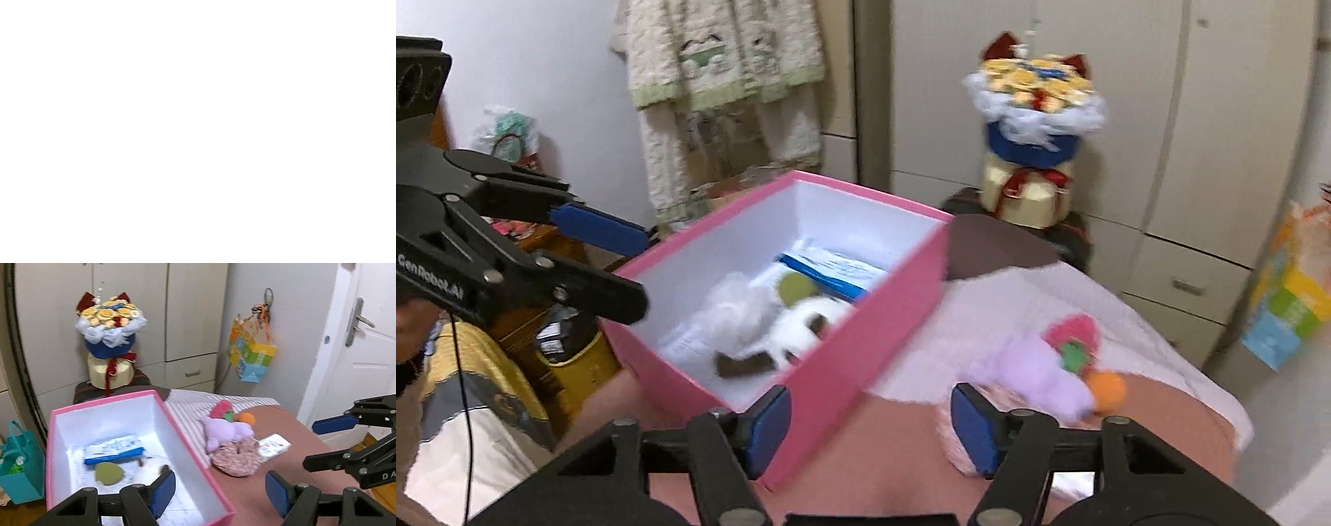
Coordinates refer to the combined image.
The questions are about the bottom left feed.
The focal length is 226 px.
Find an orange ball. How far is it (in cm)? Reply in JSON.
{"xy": [246, 418], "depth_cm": 51.7}
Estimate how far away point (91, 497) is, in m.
0.080
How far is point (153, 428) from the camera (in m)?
0.469
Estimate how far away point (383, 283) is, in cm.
66.1
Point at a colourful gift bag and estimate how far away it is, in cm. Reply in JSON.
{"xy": [252, 354], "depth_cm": 90.6}
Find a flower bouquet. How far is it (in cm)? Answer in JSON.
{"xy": [110, 327], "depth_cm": 64.5}
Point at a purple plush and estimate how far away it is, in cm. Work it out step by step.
Pixel: (228, 432)
Edge pixels: (205, 435), (251, 426)
Size in pixels = √((251 - 205)² + (435 - 426)²) = 47 px
True size ≈ 10.3 cm
Distance = focal length · true size / size in pixels = 226 · 10.3 / 47 = 49.5 cm
